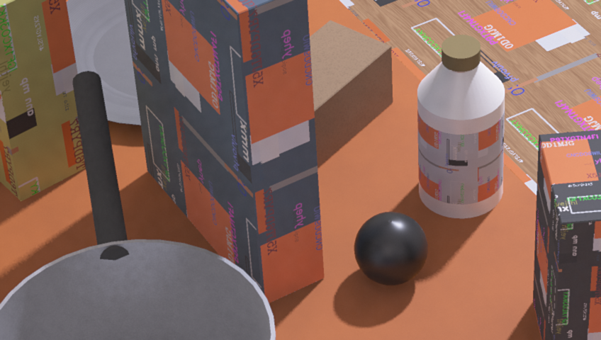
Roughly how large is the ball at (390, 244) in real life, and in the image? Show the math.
Actual size: about 5.6 cm
Opposite edges: (390, 212), (390, 285)
Size in the image = 285 - 212 = 73 px
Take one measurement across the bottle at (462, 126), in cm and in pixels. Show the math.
Actual size: about 6.7 cm
Opposite edges: (417, 126), (503, 126)
Size in the image = 503 - 417 = 86 px
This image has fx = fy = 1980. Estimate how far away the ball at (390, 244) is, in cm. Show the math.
Depth = focal length * actual size / size in the image = 1980 * 5.6 / 73 = 151.9 cm
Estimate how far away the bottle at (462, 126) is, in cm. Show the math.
Depth = focal length * actual size / size in the image = 1980 * 6.7 / 86 = 154.3 cm
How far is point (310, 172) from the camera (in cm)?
146.7
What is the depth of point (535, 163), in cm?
286.3
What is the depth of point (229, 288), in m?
1.410
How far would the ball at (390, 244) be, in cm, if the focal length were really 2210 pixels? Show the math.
Depth = focal length * actual size / size in the image = 2210 * 5.6 / 73 = 169.5 cm
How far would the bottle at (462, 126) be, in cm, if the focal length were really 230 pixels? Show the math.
Depth = focal length * actual size / size in the image = 230 * 6.7 / 86 = 17.9 cm
